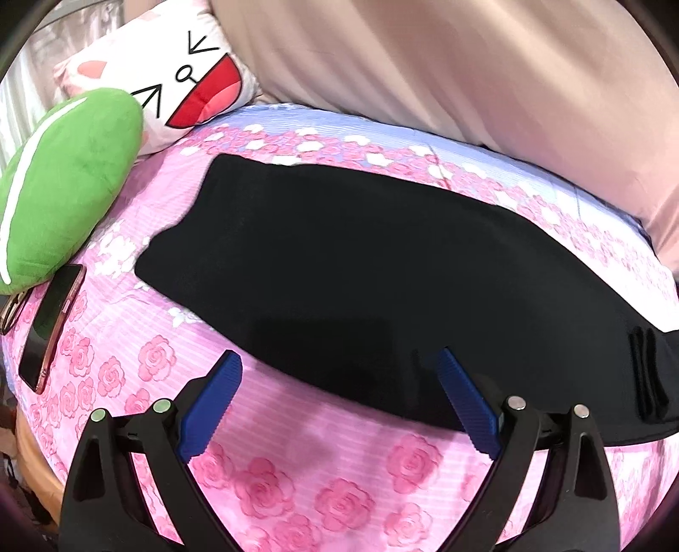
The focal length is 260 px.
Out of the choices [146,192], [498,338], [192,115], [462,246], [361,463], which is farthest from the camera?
[192,115]

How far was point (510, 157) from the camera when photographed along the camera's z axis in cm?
38.1

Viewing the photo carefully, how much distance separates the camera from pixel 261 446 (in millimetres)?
130

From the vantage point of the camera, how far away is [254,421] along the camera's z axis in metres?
0.14

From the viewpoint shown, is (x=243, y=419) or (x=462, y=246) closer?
(x=243, y=419)

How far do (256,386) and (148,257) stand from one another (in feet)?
0.55

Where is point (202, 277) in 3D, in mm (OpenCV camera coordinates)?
(-110, 1, 193)

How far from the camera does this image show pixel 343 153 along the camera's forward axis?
1.149ft

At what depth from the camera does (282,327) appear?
17.4 centimetres

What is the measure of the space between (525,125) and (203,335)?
1.642ft

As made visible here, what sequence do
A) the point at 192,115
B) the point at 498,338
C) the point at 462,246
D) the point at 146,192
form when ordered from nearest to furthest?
the point at 498,338 → the point at 462,246 → the point at 146,192 → the point at 192,115

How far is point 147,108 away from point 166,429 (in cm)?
50.9

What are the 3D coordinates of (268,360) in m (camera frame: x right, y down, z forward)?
(-0.046, 0.056, 0.163)

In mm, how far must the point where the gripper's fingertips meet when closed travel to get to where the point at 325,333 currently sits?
41

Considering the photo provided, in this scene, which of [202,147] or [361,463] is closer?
[361,463]

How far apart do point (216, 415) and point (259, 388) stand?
2.90 inches

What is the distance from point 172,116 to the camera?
348 mm

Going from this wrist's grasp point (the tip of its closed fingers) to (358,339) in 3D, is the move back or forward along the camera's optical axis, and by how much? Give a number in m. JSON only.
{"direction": "forward", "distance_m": 0.038}

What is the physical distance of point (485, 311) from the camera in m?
0.17

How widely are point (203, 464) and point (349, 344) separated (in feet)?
0.42

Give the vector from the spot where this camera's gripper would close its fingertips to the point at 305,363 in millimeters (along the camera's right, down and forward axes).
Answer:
(-20, 22, 31)

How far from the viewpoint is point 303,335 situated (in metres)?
0.17

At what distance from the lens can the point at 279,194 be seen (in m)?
0.24

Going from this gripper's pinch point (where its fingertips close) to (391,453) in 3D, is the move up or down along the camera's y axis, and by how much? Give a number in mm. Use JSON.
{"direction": "down", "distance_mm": 74}

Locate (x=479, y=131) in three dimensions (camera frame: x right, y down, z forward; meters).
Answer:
(0.249, -0.253, 0.358)

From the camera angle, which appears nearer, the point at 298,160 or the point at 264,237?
the point at 264,237

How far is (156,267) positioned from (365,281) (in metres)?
0.19
